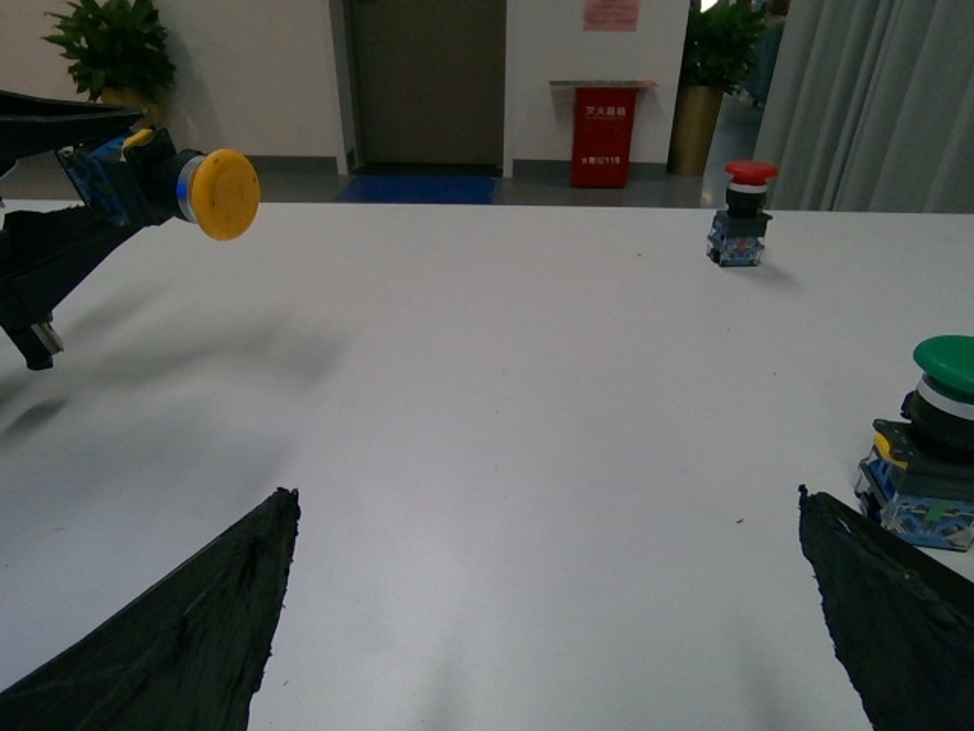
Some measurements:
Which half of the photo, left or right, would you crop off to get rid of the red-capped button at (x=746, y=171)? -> right
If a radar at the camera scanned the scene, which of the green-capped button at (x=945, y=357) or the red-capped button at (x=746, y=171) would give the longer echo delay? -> the red-capped button
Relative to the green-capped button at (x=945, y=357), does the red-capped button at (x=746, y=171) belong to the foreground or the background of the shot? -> the background
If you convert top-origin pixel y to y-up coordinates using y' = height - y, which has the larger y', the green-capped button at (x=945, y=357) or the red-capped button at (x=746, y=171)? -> the red-capped button
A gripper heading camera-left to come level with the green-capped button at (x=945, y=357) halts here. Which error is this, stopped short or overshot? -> overshot
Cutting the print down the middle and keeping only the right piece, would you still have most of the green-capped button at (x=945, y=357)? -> yes
